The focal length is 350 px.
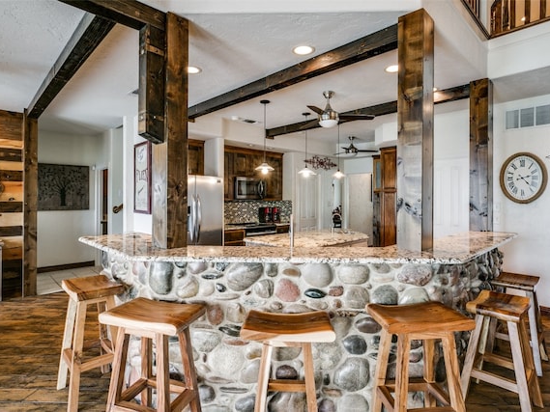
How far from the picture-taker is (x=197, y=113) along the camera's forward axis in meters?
4.53

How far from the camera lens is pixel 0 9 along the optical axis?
2.29 m

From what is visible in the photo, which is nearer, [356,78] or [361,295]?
[361,295]

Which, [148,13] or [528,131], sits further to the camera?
[528,131]

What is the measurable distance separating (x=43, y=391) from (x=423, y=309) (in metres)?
2.56

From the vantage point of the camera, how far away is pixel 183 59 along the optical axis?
2.31 m

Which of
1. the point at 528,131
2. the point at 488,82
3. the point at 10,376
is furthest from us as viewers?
the point at 528,131

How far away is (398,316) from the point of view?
173cm

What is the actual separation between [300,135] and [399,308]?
5158mm

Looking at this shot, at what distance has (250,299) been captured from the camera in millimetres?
1990

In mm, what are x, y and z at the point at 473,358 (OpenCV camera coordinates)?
(1239, 955, 2166)

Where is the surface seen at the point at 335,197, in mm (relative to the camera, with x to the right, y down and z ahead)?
(1426, -204, 8111)

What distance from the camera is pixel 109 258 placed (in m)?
2.50

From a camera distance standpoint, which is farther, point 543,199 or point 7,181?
point 7,181

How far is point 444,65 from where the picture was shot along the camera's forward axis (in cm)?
307

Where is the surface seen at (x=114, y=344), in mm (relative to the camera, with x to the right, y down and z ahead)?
(-1095, 949, 2360)

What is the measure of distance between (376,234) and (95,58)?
5.07 m

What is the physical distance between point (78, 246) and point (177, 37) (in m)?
5.33

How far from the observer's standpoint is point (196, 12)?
89.1 inches

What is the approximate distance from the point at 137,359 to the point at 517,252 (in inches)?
168

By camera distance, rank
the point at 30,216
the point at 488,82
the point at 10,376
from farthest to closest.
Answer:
the point at 30,216, the point at 488,82, the point at 10,376

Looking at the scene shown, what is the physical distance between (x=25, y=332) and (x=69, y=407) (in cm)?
180

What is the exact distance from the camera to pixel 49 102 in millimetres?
3986
